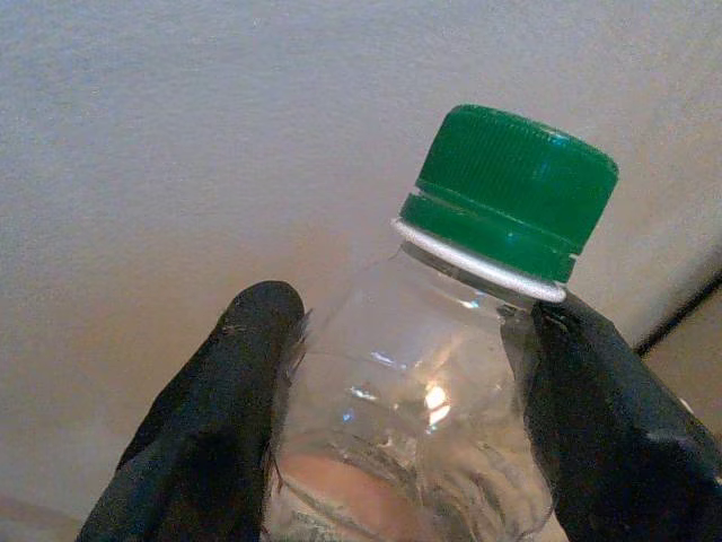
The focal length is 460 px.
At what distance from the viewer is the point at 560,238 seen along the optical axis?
0.07 metres

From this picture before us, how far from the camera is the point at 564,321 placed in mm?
79

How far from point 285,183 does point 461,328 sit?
0.13m

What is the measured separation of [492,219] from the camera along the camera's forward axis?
6.8 centimetres

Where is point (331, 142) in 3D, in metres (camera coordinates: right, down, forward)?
(-0.012, -0.051, 0.180)

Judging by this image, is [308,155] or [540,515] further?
[308,155]

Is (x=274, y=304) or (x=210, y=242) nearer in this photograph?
(x=274, y=304)

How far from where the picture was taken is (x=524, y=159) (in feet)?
0.21

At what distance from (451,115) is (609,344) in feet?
0.14

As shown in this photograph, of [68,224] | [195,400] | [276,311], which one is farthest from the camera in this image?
[68,224]

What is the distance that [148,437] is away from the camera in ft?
0.20

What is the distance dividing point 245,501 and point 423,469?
3.1cm

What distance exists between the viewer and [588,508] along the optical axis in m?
0.07

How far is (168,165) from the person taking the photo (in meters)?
0.16

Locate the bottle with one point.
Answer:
[451,374]

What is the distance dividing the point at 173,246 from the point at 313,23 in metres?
0.10

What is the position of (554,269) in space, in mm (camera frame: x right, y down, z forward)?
(30, -1, 72)

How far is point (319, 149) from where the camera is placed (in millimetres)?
181
